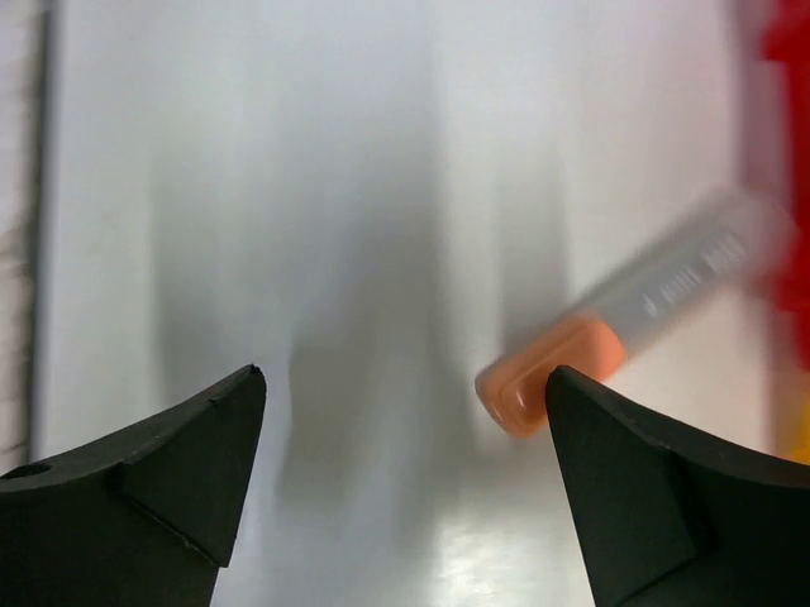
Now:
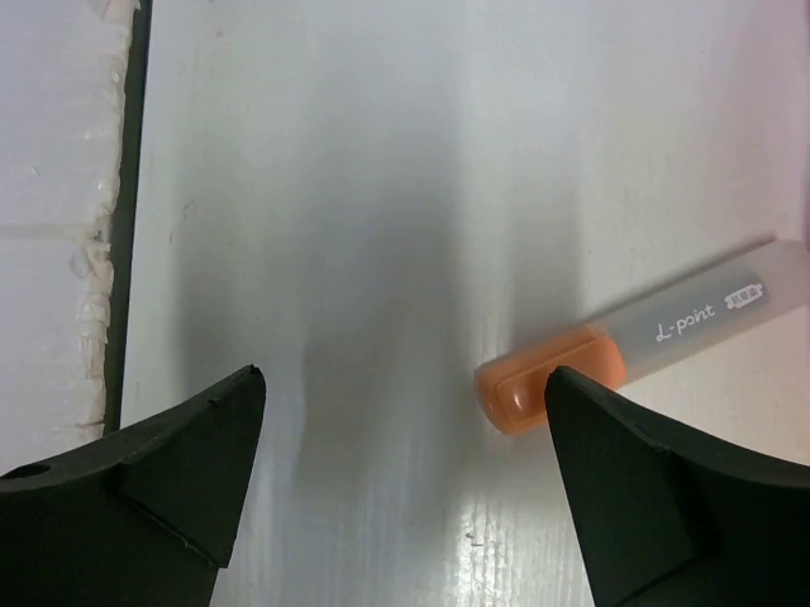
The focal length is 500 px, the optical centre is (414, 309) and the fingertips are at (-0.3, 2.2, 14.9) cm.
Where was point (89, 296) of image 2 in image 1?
[4, 314]
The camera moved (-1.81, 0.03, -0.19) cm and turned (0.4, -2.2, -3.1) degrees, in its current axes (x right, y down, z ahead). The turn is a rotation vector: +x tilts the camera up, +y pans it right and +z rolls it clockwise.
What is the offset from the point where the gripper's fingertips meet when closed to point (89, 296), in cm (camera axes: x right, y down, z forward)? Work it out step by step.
Same point in image 1: (4, 314)
Lens distortion: small
Without the rotation = (4, 314) rotated by (-0.4, 2.2, 3.1) degrees = (35, 296)
Shift in x = 35 - 89 = -54 px
Pixels from centre = 35 - 414 = -379 px
Depth = (focal length * move right - pixels from centre * move ahead) / shift = (500 * (-1.81) - (-379) * (-0.19)) / (-54) = (-905 - 72.01) / (-54) = -977.01 / (-54) = 18.1 cm
Right of the camera = (x - centre x) * depth / focal length = (89 - 414) * 18.1 / 500 = -11.8 cm
Down from the camera = (y - centre y) * depth / focal length = (296 - 309) * 18.1 / 500 = -0.5 cm
Offset = (right, down, depth) - fingertips = (-11.8, -0.5, 18.1) - (-0.3, 2.2, 14.9) = (-11.5, -2.7, 3.2) cm
Between the fingers? no
